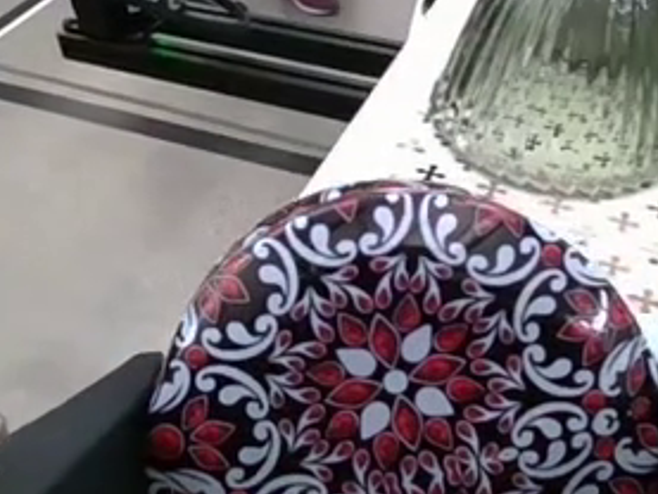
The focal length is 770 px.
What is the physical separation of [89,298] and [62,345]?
0.123 m

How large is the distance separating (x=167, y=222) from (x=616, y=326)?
1662 millimetres

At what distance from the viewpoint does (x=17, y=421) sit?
133.3 cm

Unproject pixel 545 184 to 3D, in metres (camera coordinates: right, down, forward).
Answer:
(0.052, -0.015, 0.187)

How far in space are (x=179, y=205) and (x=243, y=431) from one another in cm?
169.0

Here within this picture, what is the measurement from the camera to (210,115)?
78.86 inches

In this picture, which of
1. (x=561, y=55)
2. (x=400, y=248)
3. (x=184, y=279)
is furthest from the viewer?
(x=184, y=279)

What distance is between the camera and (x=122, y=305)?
4.994 feet

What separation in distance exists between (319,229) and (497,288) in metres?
0.021

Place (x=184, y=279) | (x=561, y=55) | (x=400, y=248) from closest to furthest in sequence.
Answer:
1. (x=400, y=248)
2. (x=561, y=55)
3. (x=184, y=279)

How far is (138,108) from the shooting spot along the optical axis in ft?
6.666

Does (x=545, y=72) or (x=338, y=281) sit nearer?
(x=338, y=281)

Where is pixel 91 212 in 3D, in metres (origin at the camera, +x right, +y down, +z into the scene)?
(-0.533, -0.077, 1.731)

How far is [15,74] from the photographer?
2.181 metres

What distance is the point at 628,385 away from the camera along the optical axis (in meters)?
0.088

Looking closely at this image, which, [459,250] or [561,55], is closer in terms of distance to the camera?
[459,250]

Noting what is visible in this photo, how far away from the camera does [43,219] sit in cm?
172.2

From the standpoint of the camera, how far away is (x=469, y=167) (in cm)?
19.5

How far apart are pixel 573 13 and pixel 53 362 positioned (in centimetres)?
139.8

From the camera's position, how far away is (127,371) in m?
0.097

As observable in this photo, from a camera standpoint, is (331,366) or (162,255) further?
(162,255)

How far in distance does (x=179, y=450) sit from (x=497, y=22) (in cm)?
13.7

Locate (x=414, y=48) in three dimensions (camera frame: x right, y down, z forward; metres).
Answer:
(0.027, -0.062, 0.242)
